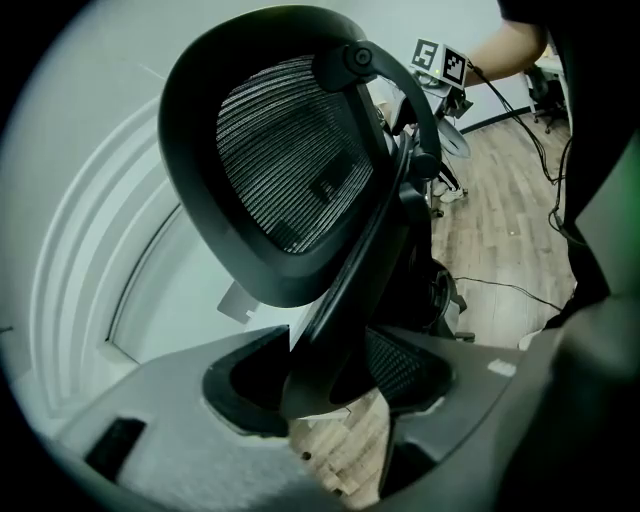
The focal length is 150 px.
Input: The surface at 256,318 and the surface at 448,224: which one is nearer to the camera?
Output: surface at 256,318
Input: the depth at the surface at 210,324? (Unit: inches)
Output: 40.4
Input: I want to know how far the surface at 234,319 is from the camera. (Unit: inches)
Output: 36.0
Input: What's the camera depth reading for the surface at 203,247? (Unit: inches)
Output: 41.2
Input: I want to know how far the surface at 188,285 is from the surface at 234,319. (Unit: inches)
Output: 20.0
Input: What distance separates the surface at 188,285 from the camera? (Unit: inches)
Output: 38.0
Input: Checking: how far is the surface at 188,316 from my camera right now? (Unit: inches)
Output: 37.0
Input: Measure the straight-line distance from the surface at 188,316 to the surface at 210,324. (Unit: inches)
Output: 7.7
